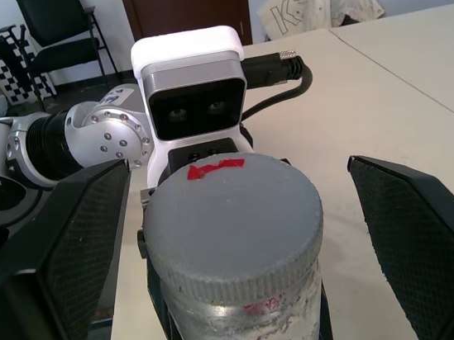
Query: How broad is the grey ribbed lid? Answer in cm. Just the number.
Result: 4.3
Query: Checking: how far is the grey ribbed lid from my camera right now? Answer in cm. Just the number.
Result: 7.6
Query: Estimate how far from the lens the red strip is. Answer in cm. Just the number.
Result: 9.5
